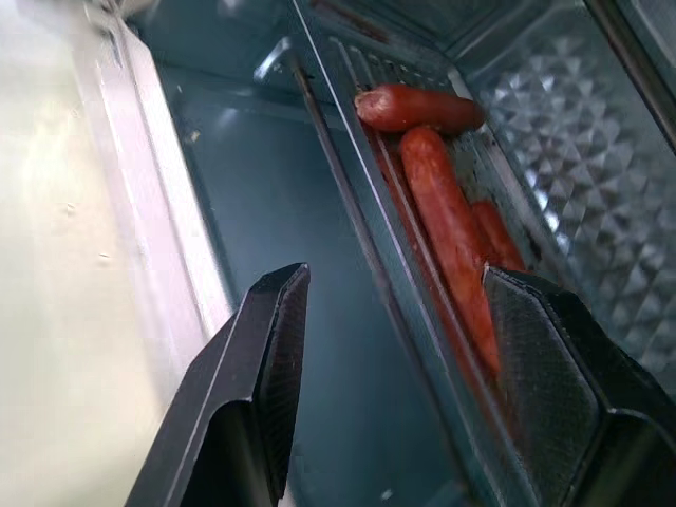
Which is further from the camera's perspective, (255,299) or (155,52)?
(155,52)

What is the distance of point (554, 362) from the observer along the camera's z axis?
68 mm

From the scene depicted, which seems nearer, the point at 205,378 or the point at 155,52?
the point at 205,378

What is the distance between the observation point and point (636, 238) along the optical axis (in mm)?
268

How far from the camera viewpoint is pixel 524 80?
315mm

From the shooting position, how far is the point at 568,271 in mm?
293

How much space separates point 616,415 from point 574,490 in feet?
0.051

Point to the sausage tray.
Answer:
[445, 244]

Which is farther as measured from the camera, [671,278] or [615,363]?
[671,278]

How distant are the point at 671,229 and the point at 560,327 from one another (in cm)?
25.6

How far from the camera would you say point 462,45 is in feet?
1.068

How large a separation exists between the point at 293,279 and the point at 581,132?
287mm

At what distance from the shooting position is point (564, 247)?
0.296 metres

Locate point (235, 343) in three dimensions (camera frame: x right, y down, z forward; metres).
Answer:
(-0.016, 0.015, 0.069)

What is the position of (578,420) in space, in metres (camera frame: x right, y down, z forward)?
(0.036, 0.025, 0.061)

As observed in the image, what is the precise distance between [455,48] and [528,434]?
0.325 metres

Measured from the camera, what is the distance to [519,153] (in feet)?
1.041

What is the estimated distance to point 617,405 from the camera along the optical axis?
56 mm
